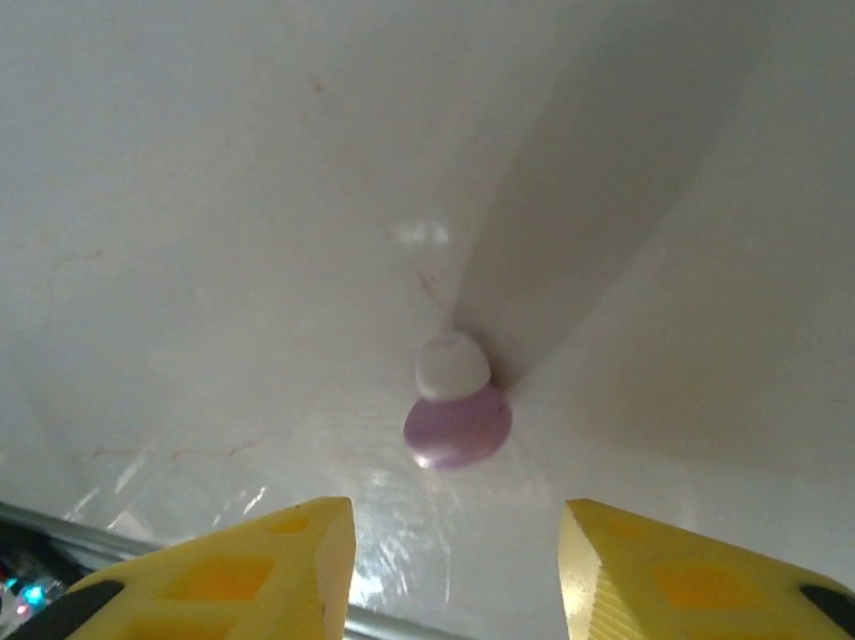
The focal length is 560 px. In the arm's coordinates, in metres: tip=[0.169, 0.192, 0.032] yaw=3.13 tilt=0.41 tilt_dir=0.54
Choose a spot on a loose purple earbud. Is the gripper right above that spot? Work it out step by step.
Loose purple earbud: pixel (455, 411)
Spot straight below the gripper: (496, 432)
Gap right in the image ≈ -0.005 m
Gap up in the image ≈ 0.014 m
Image right, in the arm's axes = (cos(yaw), sin(yaw)) = (cos(3.13), sin(3.13)) = (-1.000, 0.012)
Image up, in the arm's axes = (-sin(yaw), cos(yaw)) = (-0.012, -1.000)
Move = gap right × image right + gap up × image up = -0.005 × (-1.000, 0.012) + 0.014 × (-0.012, -1.000) = (0.005, -0.014) m
Target = tip + move = (0.169, 0.192) + (0.005, -0.014) = (0.174, 0.178) m
Distance to move = √(0.005² + (-0.014)²) = 0.015 m
Lined up (within 0.02 m)? 0.015 < 0.02, so yes
